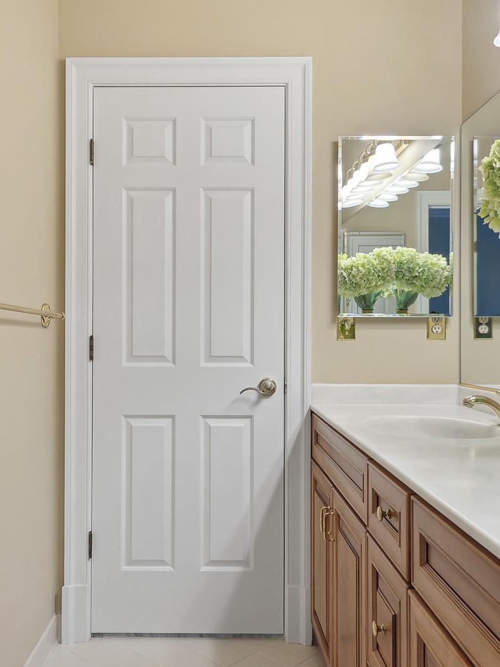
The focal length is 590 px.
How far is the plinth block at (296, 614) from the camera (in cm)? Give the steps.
Endpoints: (298, 585), (298, 644)
Real span ~ 21.5 cm
Span in pixels = 644 - 585 = 59 px
Distance = focal length * real span / span in pixels = 590 * 21.5 / 59 = 215.0 cm
